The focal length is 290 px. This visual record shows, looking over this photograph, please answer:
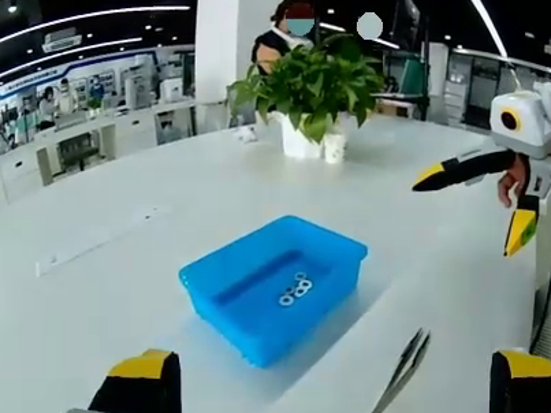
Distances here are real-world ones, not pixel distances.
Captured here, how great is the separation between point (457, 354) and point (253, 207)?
399 mm

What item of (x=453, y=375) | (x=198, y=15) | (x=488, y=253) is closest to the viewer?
(x=453, y=375)

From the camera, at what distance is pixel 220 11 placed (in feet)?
10.474

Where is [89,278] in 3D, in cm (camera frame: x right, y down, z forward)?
(-27.4, 9.4, 34.5)

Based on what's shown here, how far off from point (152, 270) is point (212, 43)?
3.973 m

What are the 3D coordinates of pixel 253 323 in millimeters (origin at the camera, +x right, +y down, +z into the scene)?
(-25, 115, 272)

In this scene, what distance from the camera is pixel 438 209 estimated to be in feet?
1.573

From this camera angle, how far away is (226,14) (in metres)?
3.151

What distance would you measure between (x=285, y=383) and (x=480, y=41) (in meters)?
5.993

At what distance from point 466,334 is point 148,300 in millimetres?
358

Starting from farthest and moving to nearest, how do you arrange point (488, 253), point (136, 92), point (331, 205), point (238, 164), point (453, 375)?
point (136, 92), point (238, 164), point (331, 205), point (488, 253), point (453, 375)

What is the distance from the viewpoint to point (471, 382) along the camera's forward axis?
6.85 inches

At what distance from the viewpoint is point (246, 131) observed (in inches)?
39.87

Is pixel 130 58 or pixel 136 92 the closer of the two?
pixel 136 92

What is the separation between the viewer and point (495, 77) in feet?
12.944

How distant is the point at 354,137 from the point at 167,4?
5.107 metres

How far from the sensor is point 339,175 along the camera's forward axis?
65.4 centimetres

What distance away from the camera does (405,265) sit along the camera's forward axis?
1.115 ft

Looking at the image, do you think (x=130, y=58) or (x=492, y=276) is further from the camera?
(x=130, y=58)

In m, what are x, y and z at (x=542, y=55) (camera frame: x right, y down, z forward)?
(4.659, -3.039, 3.041)

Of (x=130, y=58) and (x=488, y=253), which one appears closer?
(x=488, y=253)

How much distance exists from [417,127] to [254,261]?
1.328 meters

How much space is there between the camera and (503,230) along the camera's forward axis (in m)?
0.396
